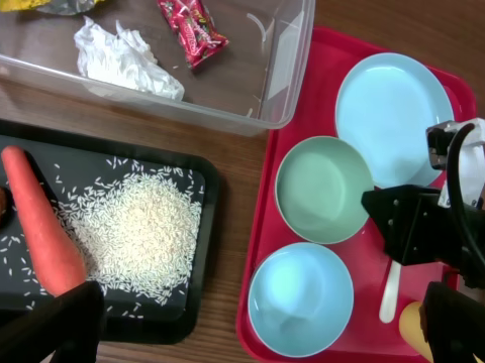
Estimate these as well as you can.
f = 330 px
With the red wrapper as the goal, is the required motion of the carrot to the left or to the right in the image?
right
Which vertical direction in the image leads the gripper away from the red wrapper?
down
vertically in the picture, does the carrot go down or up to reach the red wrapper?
up
